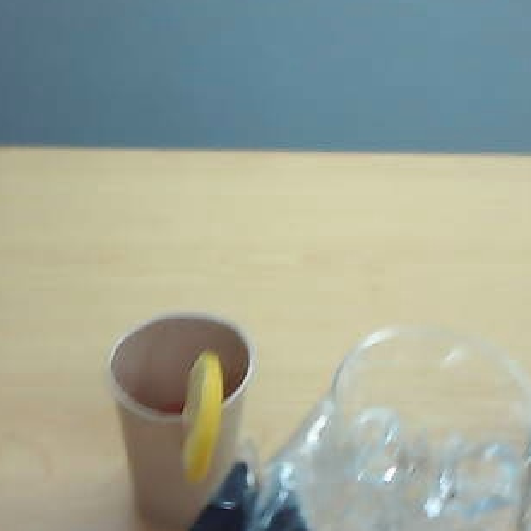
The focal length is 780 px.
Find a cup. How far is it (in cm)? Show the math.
Location: (155, 357)
Endpoints: (149, 520), (191, 313)
Size in pixels = √((191 - 149)² + (520 - 313)²) = 211 px
True size ≈ 11.0 cm
Distance = focal length · true size / size in pixels = 780 · 11.0 / 211 = 40.7 cm
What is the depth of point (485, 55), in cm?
173.5
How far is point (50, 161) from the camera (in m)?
0.75
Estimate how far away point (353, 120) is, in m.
1.75
